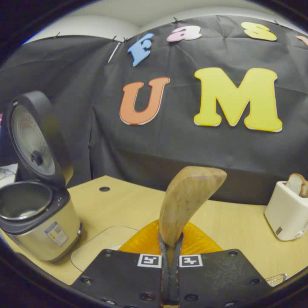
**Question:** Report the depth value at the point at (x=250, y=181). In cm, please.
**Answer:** 44.1 centimetres

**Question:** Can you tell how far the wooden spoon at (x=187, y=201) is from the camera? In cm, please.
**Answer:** 8.4 centimetres

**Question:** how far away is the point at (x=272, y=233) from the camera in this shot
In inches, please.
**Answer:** 9.3 inches

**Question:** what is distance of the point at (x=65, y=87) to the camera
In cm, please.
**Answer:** 79.6 centimetres

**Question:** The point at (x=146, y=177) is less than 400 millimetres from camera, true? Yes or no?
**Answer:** no

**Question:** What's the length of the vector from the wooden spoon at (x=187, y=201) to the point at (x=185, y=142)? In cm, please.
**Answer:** 53.7 centimetres

